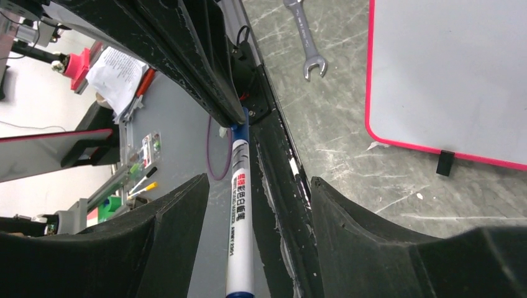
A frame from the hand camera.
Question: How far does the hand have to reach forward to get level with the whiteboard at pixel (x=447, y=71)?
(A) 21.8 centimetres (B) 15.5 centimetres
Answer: (B) 15.5 centimetres

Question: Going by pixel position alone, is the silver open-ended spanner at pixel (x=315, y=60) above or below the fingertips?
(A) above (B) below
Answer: (A) above

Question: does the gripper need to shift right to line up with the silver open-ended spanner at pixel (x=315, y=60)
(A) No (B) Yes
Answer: (B) Yes

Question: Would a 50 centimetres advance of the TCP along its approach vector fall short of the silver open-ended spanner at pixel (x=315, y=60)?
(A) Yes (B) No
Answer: (B) No

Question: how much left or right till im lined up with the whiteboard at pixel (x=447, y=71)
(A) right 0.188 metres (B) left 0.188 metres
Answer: (A) right 0.188 metres

